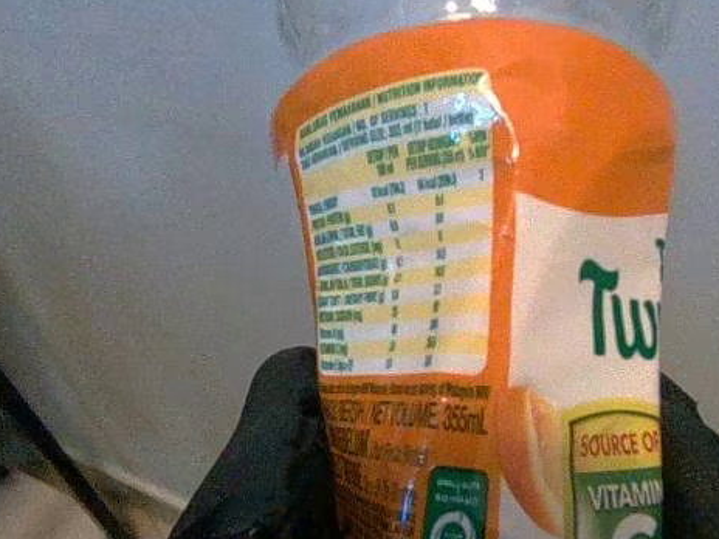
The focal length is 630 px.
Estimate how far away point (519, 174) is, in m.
0.061
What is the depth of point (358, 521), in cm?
6.7
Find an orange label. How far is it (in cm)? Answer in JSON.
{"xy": [439, 144], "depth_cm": 6.2}
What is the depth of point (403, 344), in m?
0.065
